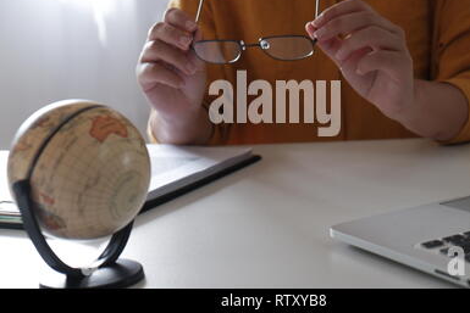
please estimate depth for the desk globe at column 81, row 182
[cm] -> 84.9 cm.
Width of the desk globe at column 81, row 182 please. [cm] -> Probably around 10.1 cm.
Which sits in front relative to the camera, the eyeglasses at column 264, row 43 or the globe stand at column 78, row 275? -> The globe stand, it seems.
